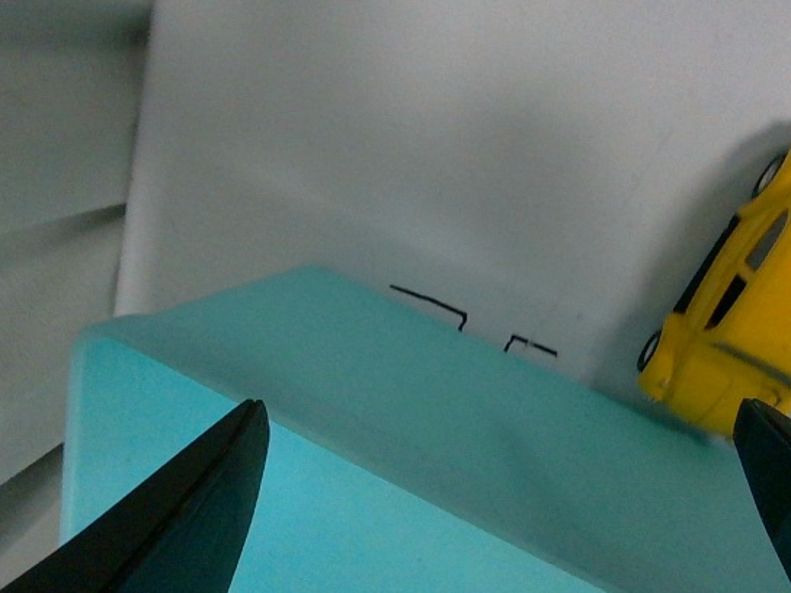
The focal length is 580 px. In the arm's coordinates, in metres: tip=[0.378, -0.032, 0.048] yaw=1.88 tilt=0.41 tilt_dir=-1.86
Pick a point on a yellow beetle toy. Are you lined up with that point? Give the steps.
Yellow beetle toy: at (778, 289)
Spot straight below the gripper: (573, 254)
Gap right in the picture: about 0.057 m
Gap up in the picture: about 0.007 m, ignoring height (the point only appears below the landing spot because of the viewpoint)
Picture right, in the arm's axes = (cos(yaw), sin(yaw)) = (cos(1.88), sin(1.88)) = (-0.304, 0.953)
Picture up, in the arm's axes = (-sin(yaw), cos(yaw)) = (-0.953, -0.304)
Move = gap right * picture right + gap up * picture up = 0.057 * (-0.304, 0.953) + 0.007 * (-0.953, -0.304) = (-0.024, 0.052) m
Goal = tip + move = (0.378, -0.032) + (-0.024, 0.052) = (0.354, 0.020) m
Length of the move = sqrt((-0.024)^2 + 0.052^2) = 0.057 m
Lined up (within 0.02 m)? 0.057 >= 0.02, so no
